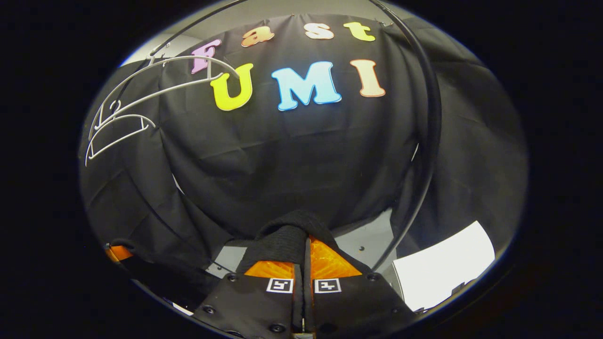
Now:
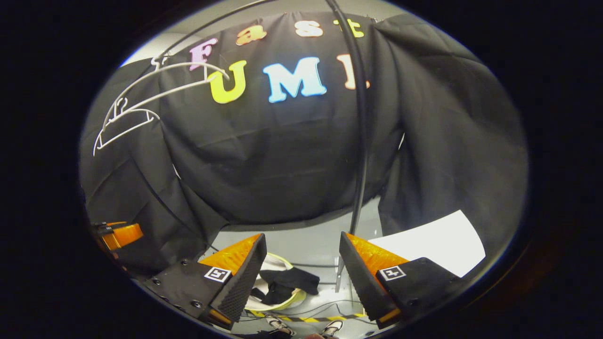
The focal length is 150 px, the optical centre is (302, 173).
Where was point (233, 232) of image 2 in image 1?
[238, 247]
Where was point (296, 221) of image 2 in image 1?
hidden
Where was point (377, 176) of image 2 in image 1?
[390, 189]
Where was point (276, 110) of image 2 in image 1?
[287, 120]
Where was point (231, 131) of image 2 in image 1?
[236, 142]
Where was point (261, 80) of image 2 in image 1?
[269, 86]
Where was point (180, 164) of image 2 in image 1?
[181, 176]
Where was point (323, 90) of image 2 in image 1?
[337, 98]
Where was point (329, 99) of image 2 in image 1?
[343, 107]
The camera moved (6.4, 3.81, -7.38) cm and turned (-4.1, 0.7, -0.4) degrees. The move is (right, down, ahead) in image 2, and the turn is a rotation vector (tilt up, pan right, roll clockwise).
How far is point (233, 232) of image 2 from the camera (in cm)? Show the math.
Same point in image 1: (238, 247)
Lens distortion: too large to triangulate
Estimated depth ≈ 128.7 cm
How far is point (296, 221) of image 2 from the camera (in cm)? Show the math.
Same point in image 1: hidden, so can't triangulate
Estimated depth ≈ 133.0 cm
